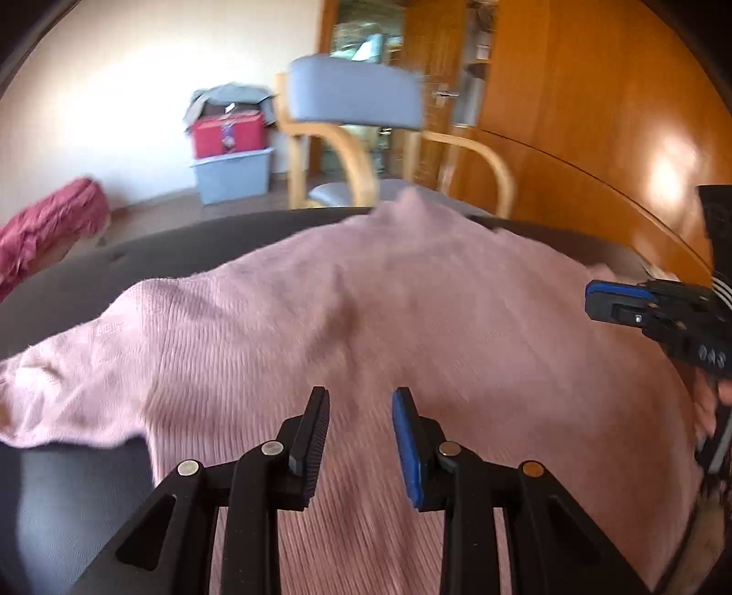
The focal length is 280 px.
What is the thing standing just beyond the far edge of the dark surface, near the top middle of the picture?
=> It is a chair with curved wooden arms and a greyish-blue padded back.
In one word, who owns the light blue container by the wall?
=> Unknown
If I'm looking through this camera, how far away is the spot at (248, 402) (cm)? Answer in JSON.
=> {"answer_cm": 13.8}
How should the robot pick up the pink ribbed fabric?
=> Pinch an edge and lift gently.
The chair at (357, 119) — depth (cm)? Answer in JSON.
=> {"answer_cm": 70.1}
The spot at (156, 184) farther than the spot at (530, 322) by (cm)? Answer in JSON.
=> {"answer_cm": 146.2}
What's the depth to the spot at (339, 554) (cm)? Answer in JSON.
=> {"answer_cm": 8.3}
